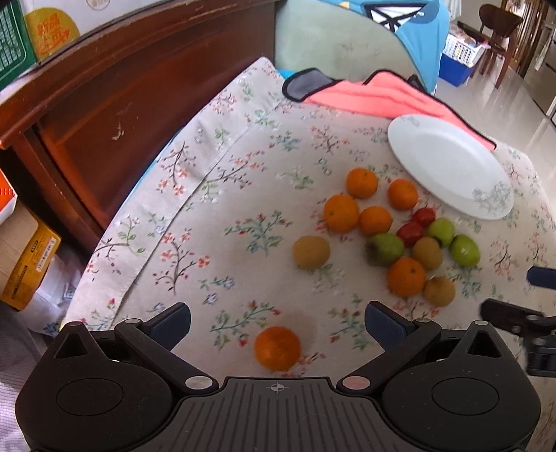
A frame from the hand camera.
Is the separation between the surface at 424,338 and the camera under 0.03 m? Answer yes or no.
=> No
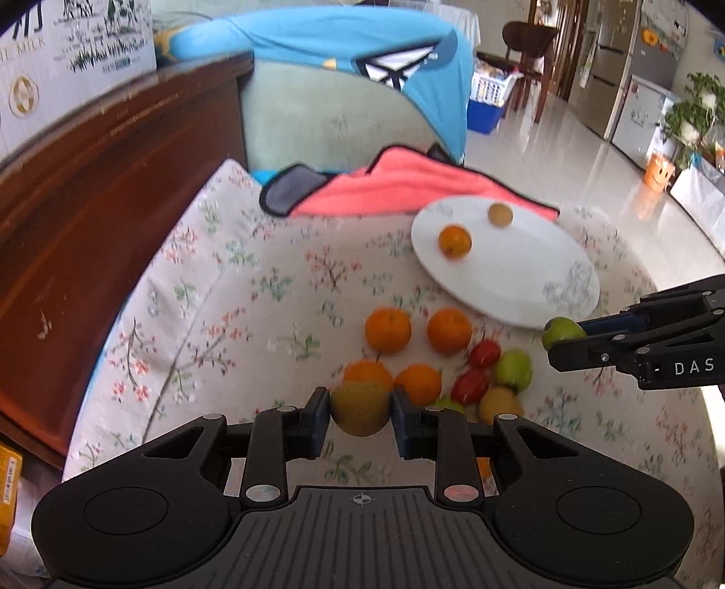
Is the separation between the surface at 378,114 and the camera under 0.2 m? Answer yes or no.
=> No
